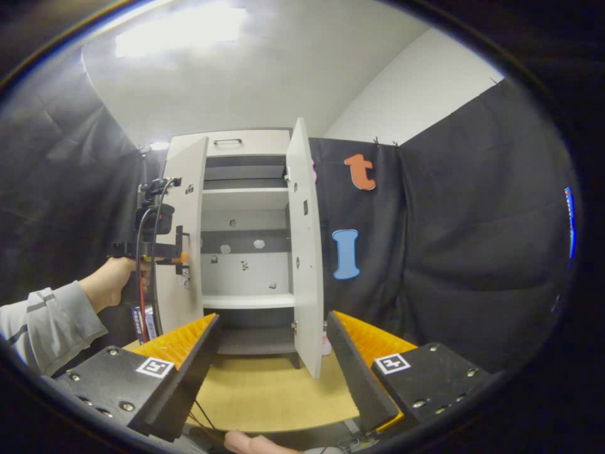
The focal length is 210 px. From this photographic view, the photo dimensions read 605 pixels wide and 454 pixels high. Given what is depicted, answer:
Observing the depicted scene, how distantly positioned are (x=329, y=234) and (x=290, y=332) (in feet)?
2.057

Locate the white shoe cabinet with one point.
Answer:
(246, 301)

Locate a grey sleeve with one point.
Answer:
(48, 325)

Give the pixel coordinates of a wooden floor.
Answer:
[271, 391]

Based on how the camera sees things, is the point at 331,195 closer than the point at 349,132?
Yes

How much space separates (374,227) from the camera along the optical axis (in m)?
1.158

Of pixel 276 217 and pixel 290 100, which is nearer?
pixel 276 217

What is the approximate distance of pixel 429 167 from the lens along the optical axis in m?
1.033

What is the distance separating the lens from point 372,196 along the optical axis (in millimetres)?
1197

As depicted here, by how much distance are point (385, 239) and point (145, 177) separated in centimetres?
155.3

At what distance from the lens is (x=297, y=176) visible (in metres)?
0.596

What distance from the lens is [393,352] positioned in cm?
8.2

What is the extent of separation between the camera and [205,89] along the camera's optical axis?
1.453 metres

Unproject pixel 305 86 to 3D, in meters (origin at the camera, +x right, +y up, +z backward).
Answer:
(0.117, 1.761, -1.722)

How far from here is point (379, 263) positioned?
3.670 ft

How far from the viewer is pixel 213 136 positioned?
2.301 feet

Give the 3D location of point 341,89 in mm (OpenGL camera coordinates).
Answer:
(530, 1797, -1812)

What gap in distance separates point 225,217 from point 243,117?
192.5 centimetres

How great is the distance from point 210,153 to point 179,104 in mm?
1782

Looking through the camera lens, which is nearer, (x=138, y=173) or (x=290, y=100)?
(x=138, y=173)
